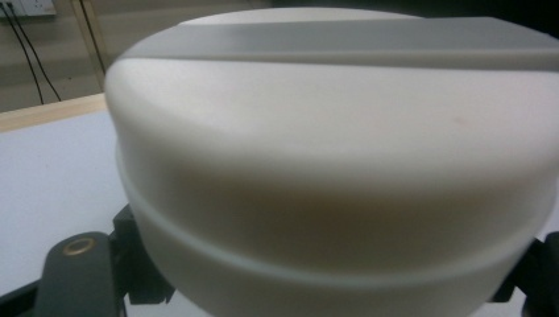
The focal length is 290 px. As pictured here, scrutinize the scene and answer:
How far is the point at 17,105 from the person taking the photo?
105.6cm

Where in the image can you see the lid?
(330, 164)

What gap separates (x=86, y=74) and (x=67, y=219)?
4.188ft

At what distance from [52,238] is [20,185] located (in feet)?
0.210

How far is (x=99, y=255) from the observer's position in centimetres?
6.2

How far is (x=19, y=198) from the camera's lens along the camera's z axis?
18.4 centimetres

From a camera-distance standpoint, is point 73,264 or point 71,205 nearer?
point 73,264

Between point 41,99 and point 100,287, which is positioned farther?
point 41,99

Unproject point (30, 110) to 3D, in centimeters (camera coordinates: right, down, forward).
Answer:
(-28.3, -5.5, 32.3)

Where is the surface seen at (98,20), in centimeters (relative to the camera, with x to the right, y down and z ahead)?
(-72.1, -54.9, 112.8)

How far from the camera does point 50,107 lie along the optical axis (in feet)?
1.085

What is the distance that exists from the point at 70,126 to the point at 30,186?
84 millimetres

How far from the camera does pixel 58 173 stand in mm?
206

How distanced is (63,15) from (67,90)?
28.2 cm

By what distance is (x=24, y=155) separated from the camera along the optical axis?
221 mm

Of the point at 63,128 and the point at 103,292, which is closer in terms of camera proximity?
the point at 103,292

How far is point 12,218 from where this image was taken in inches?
6.77

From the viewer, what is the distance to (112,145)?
0.774ft
